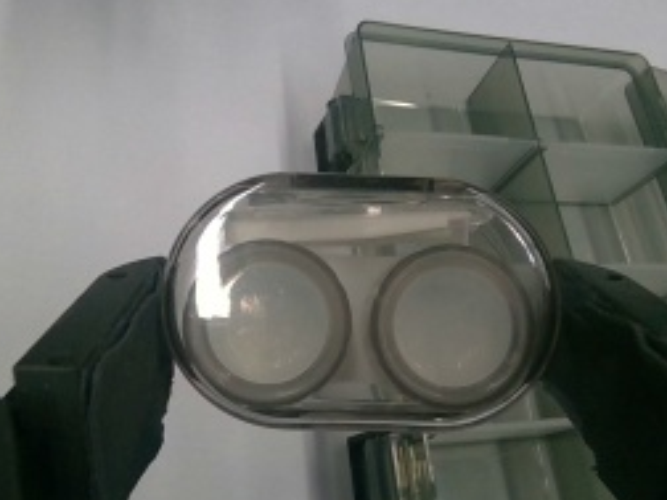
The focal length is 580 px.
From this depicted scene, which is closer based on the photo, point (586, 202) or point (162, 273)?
point (162, 273)

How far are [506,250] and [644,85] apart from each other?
199mm

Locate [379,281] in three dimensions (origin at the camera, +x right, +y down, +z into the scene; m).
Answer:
(0.007, 0.005, 0.087)

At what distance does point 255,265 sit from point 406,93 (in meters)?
0.183

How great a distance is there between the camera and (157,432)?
0.280 feet

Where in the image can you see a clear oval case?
[361, 300]

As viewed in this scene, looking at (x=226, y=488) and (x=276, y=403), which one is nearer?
(x=276, y=403)

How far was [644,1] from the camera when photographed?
33.9cm

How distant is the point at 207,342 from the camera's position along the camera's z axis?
82 millimetres

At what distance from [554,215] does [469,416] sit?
134 millimetres

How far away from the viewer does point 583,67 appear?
0.244 m

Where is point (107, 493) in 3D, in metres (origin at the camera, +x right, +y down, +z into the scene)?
(-0.027, 0.030, 0.068)

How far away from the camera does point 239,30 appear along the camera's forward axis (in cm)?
24.9

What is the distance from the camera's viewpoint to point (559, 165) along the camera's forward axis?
224 mm

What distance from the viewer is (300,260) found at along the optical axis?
8.6 cm

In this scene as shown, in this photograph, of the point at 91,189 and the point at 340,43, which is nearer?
the point at 91,189

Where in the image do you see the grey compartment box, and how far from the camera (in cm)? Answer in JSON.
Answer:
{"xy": [567, 165], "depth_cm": 22.5}

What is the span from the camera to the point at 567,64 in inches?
9.50

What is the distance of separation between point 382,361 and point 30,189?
6.34 inches
